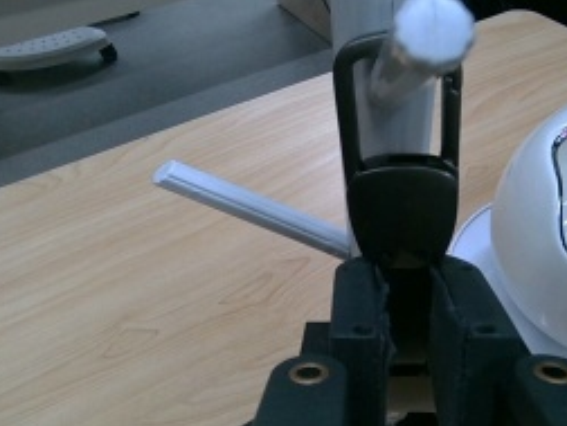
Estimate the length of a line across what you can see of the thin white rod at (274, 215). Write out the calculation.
True span ≈ 4.7 cm
Edges: (158, 169), (350, 246)
Apparent span = √((350 - 158)² + (246 - 169)²) = 207 px
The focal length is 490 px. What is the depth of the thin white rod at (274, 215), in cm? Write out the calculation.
Depth = focal length · true span / apparent span = 490 · 4.7 / 207 = 11.1 cm
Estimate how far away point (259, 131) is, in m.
0.40
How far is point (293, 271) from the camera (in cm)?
30.2
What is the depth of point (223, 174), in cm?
36.2
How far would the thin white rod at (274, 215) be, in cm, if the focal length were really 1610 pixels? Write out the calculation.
Depth = focal length · true span / apparent span = 1610 · 4.7 / 207 = 36.6 cm
